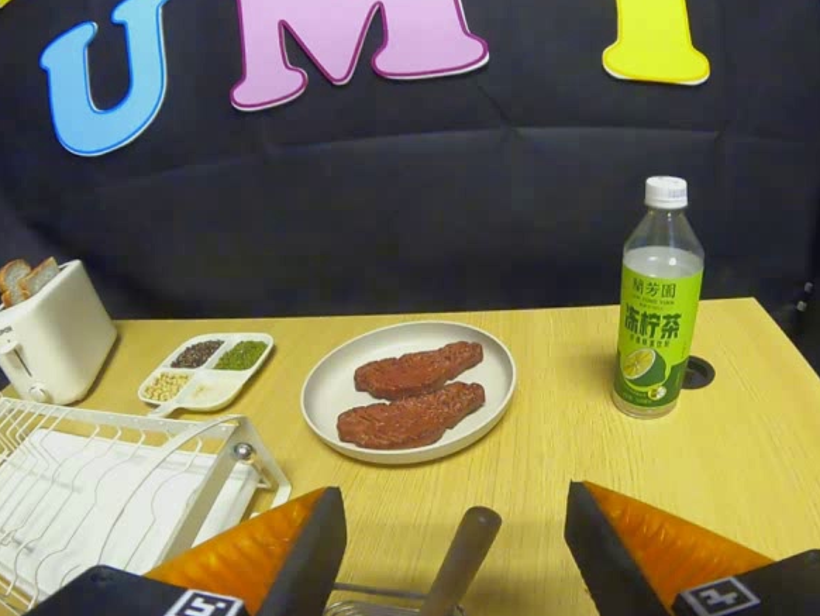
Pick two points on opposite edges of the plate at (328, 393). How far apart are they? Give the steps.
True span ≈ 19.2 cm
Edges: (304, 408), (516, 378)
Span in the image = √((516 - 304)² + (408 - 378)²) = 214 px
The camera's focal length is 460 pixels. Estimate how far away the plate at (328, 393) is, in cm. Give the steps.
Depth = focal length × true span / span in the image = 460 × 19.2 / 214 = 41.3 cm
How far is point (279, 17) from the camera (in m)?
0.457
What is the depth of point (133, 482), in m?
0.323
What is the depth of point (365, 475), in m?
0.330
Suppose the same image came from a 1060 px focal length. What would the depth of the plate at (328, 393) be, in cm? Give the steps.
Depth = focal length × true span / span in the image = 1060 × 19.2 / 214 = 95.1 cm
